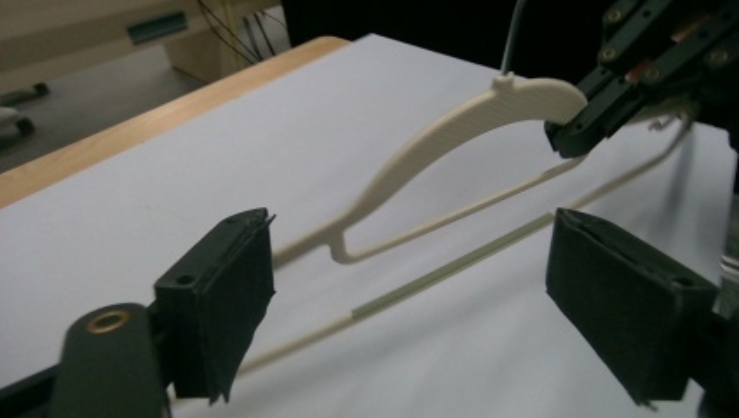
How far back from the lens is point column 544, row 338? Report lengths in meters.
It's about 0.238 m away.

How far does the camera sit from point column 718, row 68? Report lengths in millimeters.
The depth is 155 mm.

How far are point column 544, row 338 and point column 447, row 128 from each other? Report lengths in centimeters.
Estimated: 16.7 cm.

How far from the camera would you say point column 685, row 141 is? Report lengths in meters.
Depth: 0.396 m.

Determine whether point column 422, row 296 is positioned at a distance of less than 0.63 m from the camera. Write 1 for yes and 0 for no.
1

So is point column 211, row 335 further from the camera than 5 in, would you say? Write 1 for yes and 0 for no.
0

